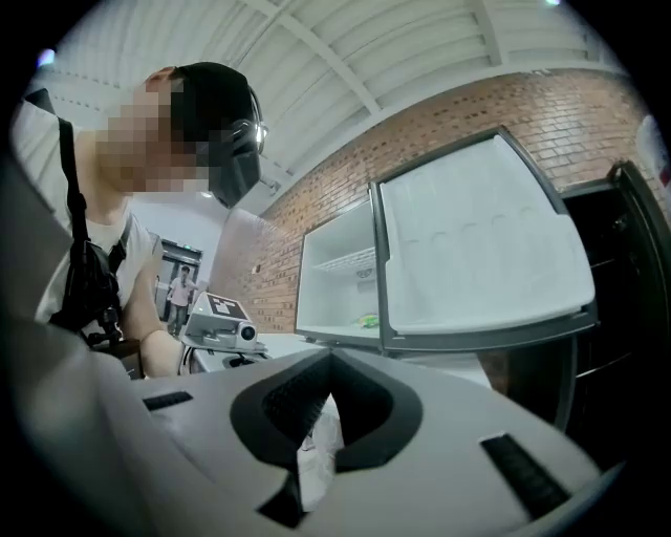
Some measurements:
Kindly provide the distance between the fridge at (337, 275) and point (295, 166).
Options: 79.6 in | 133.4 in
79.6 in
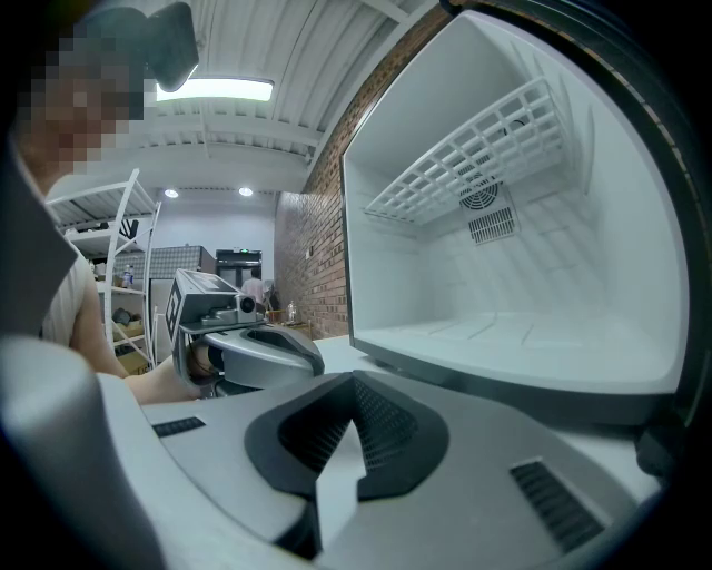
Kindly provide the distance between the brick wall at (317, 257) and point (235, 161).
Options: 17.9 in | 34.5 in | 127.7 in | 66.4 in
66.4 in
